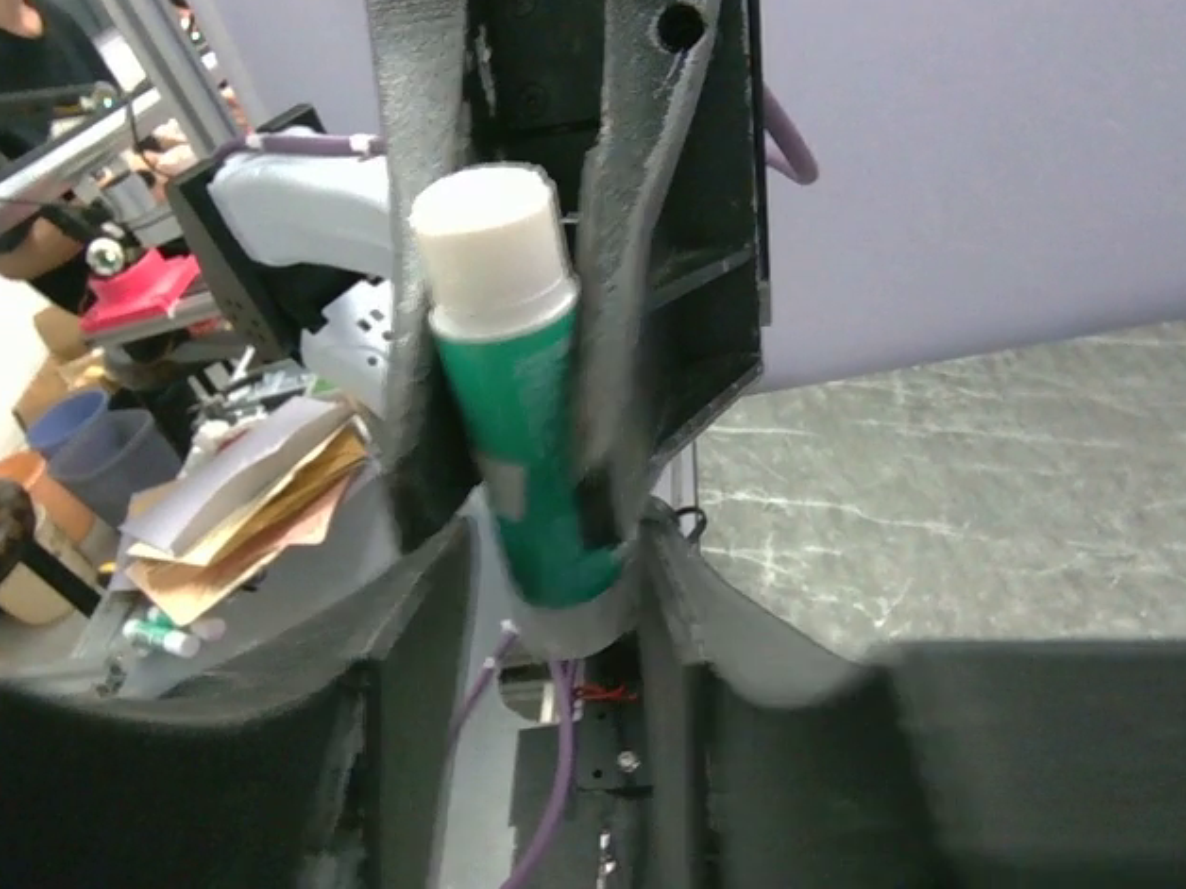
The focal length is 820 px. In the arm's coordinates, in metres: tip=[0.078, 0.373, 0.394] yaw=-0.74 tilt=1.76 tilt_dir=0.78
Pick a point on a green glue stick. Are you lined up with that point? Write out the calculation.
Green glue stick: pixel (484, 218)
Spot straight below the gripper: (559, 534)
Gap right in the picture ≈ 0.013 m (as if seen from straight overhead; perspective puts the point's pixel left of the landing spot)
Gap up in the picture ≈ -0.013 m (as if seen from straight overhead; perspective puts the point's pixel above the landing spot)
Picture right, in the arm's axes = (cos(yaw), sin(yaw)) = (cos(-0.74), sin(-0.74)) = (0.738, -0.674)
Picture up, in the arm's axes = (-sin(yaw), cos(yaw)) = (0.674, 0.738)
Move = gap right * picture right + gap up * picture up = 0.013 * (0.738, -0.674) + (-0.013) * (0.674, 0.738) = (0.001, -0.018) m
New position = tip + move = (0.078, 0.373) + (0.001, -0.018) = (0.079, 0.355) m
Distance to move = sqrt(0.001^2 + (-0.018)^2) = 0.018 m
Lined up (within 0.02 m)? 0.018 < 0.02, so yes
